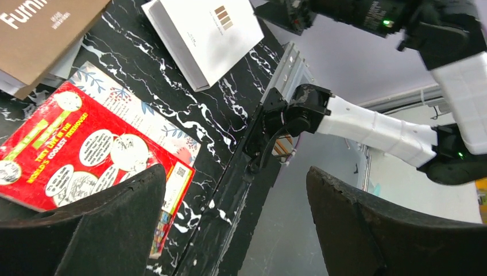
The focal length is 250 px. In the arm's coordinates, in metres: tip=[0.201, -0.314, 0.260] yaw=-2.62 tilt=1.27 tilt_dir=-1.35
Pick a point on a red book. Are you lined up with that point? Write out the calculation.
Red book: at (75, 150)
Spot straight below the gripper: (106, 191)
Gap right in the picture ~ -0.050 m
Gap up in the picture ~ 0.038 m
Picture right, in the arm's axes = (cos(yaw), sin(yaw)) = (cos(-2.62), sin(-2.62)) = (-0.867, -0.498)
Picture up, in the arm's axes = (-sin(yaw), cos(yaw)) = (0.498, -0.867)
Move = gap right * picture right + gap up * picture up = -0.050 * (-0.867, -0.498) + 0.038 * (0.498, -0.867) = (0.062, -0.008) m
New position = tip + move = (0.201, -0.314) + (0.062, -0.008) = (0.263, -0.322) m
Distance to move = sqrt(0.062**2 + (-0.008)**2) = 0.063 m
Lined up (within 0.02 m)? 0.063 >= 0.02, so no
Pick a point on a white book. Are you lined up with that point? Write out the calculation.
White book: at (208, 31)
Spot straight below the gripper: (106, 191)
Gap right in the picture ~ 0.108 m
Gap up in the picture ~ 0.271 m
Picture right, in the arm's axes = (cos(yaw), sin(yaw)) = (cos(-2.62), sin(-2.62)) = (-0.867, -0.498)
Picture up, in the arm's axes = (-sin(yaw), cos(yaw)) = (0.498, -0.867)
Move = gap right * picture right + gap up * picture up = 0.108 * (-0.867, -0.498) + 0.271 * (0.498, -0.867) = (0.041, -0.289) m
New position = tip + move = (0.201, -0.314) + (0.041, -0.289) = (0.242, -0.603) m
Distance to move = sqrt(0.041**2 + (-0.289)**2) = 0.292 m
Lined up (within 0.02 m)? 0.292 >= 0.02, so no
